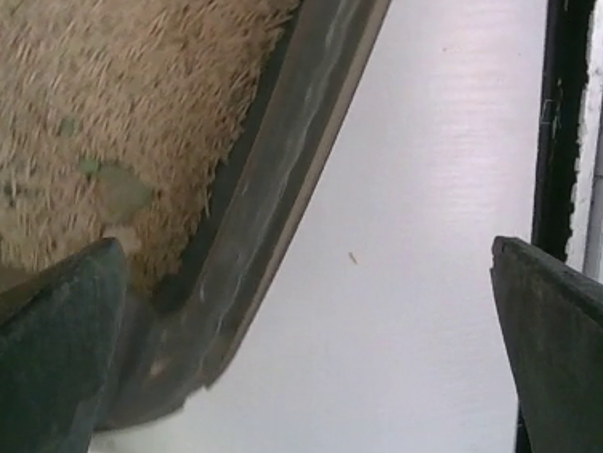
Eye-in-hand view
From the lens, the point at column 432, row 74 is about 28cm away.
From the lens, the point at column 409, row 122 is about 29cm away.
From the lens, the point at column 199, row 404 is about 34cm away.
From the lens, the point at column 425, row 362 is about 35cm away.
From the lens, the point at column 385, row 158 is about 30cm away.
